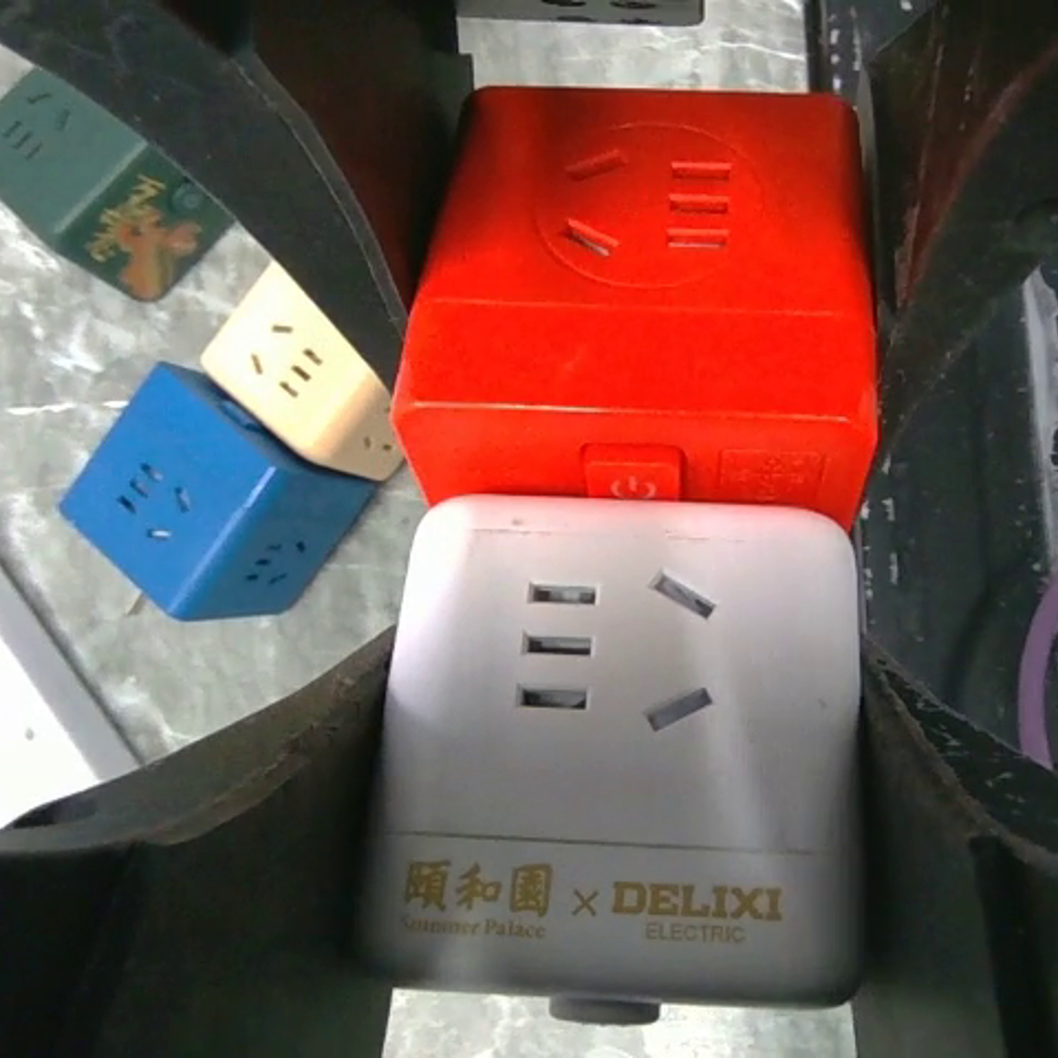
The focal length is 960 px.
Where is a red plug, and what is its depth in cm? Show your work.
Position in the image: (638, 358)
Edges: (421, 287), (870, 311)
Apparent span = sqrt((870 - 421)^2 + (311 - 287)^2) = 450 px
True span: about 5.6 cm
Depth = focal length * true span / apparent span = 960 * 5.6 / 450 = 11.9 cm
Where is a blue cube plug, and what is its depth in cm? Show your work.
Position in the image: (203, 508)
Edges: (105, 435), (311, 576)
Apparent span = sqrt((311 - 105)^2 + (576 - 435)^2) = 250 px
True span: about 7.8 cm
Depth = focal length * true span / apparent span = 960 * 7.8 / 250 = 30.0 cm
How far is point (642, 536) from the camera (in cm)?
11.6
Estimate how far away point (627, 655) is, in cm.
11.0
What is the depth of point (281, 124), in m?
0.092
